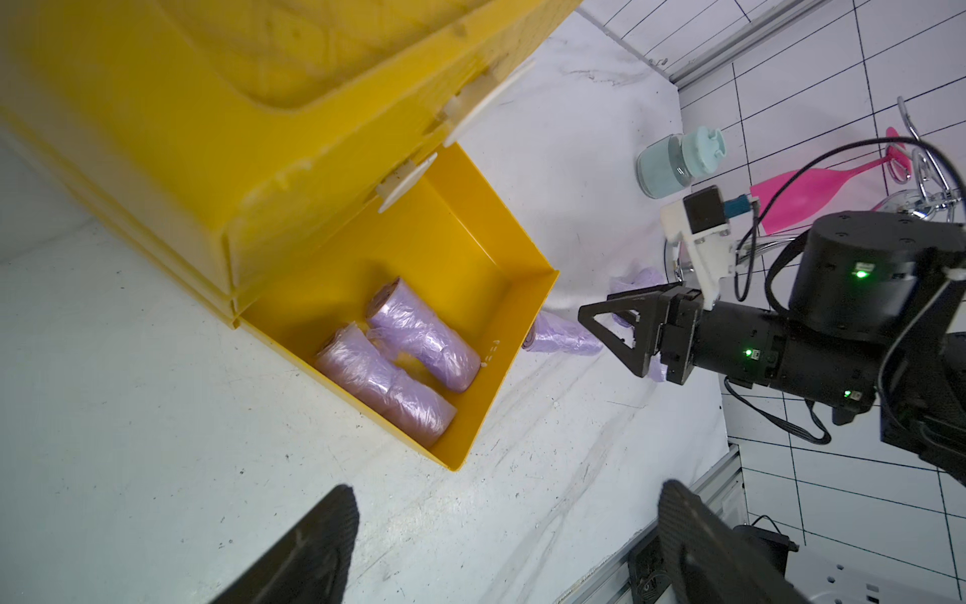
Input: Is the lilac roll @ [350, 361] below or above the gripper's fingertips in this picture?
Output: above
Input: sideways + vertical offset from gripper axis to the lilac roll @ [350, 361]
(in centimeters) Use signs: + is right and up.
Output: -9.7, -4.5
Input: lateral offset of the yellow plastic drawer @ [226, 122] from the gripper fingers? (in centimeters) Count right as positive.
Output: -3.6
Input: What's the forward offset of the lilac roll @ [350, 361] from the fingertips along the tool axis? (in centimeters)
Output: 12.0
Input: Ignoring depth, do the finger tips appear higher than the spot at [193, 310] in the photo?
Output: no
